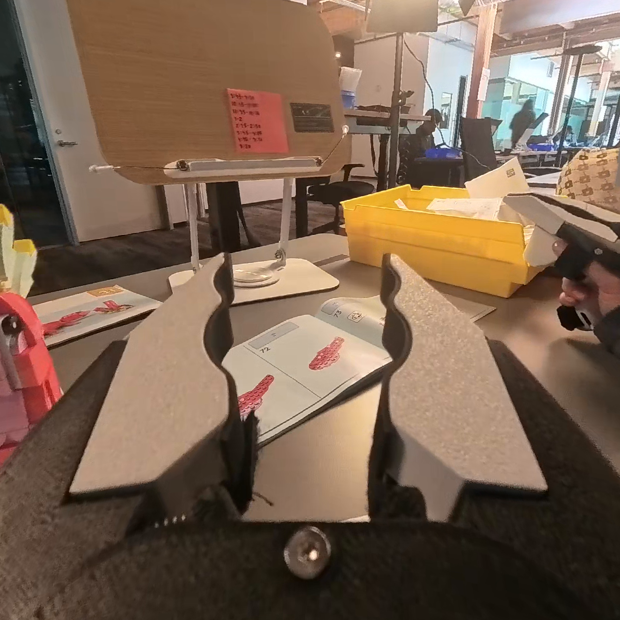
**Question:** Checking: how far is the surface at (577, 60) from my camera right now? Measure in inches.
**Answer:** Around 180.1 inches.

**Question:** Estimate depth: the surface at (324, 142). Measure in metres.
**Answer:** Around 0.543 metres.

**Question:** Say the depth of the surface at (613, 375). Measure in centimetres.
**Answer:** Around 33.0 centimetres.

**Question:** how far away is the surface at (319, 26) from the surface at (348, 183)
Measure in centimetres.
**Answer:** Around 263.3 centimetres.

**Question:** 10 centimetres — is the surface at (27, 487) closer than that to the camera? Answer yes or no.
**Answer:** Yes.

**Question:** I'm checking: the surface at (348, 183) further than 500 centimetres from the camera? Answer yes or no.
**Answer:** No.

